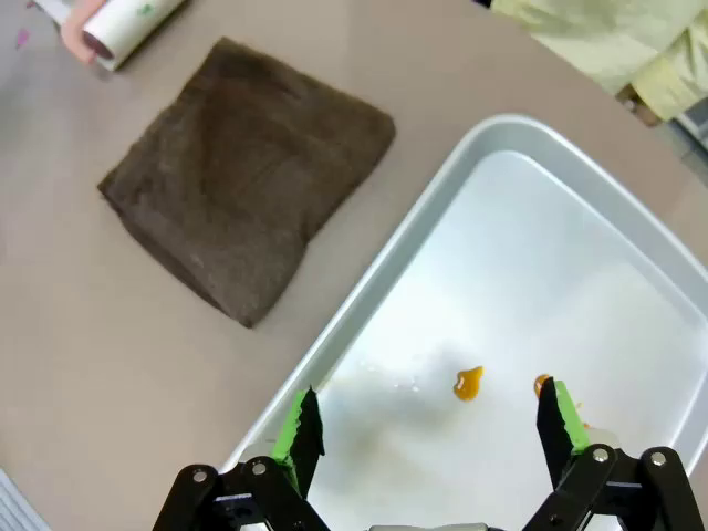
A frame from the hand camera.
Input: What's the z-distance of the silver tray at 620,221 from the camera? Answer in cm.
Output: 24.8 centimetres
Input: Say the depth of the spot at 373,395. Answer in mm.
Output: 239 millimetres
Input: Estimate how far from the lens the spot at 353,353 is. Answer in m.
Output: 0.243 metres
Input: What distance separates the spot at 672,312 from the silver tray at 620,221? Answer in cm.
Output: 8.5 centimetres
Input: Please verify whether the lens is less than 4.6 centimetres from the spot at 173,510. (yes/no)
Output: no
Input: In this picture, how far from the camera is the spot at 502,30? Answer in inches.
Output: 11.2 inches
